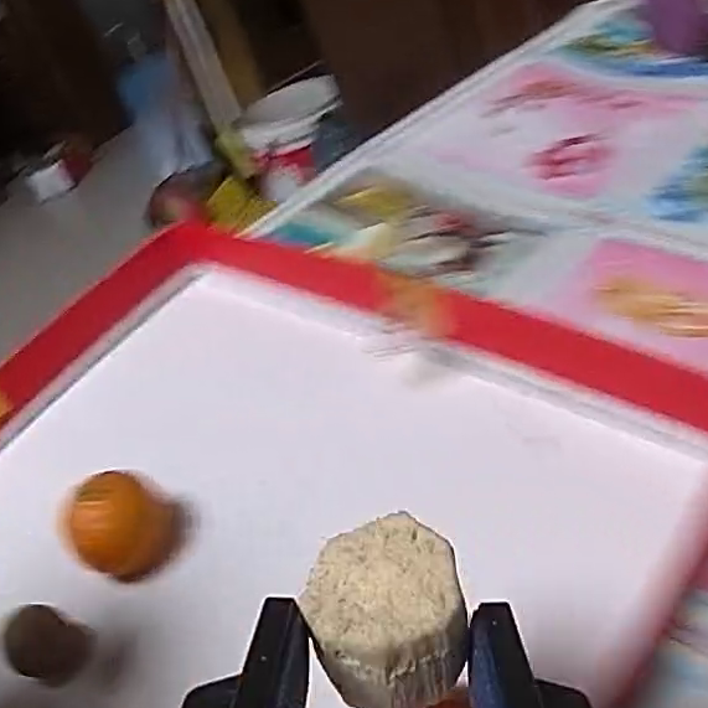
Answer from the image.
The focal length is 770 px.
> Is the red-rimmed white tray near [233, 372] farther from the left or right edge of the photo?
right
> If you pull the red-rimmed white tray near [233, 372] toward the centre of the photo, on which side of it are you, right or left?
right
